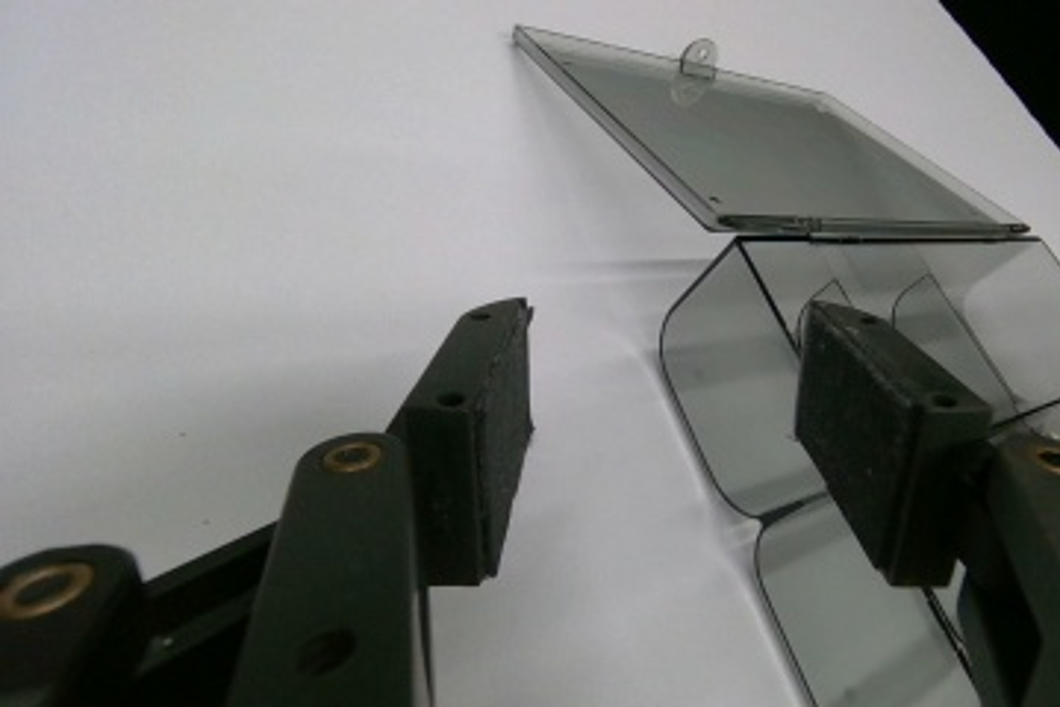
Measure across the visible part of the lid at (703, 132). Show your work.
Real size ≈ 14.8 cm
Edge pixels: (524, 52), (930, 235)
Apparent size = √((930 - 524)² + (235 - 52)²) = 445 px
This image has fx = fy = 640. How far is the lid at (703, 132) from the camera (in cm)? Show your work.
Distance from the camera = focal length · real size / apparent size = 640 · 14.8 / 445 = 21.3 cm
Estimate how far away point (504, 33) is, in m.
0.226
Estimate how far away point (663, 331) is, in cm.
17.8
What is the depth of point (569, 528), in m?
0.144
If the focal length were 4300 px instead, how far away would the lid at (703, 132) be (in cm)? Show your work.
Distance from the camera = focal length · real size / apparent size = 4300 · 14.8 / 445 = 143.0 cm
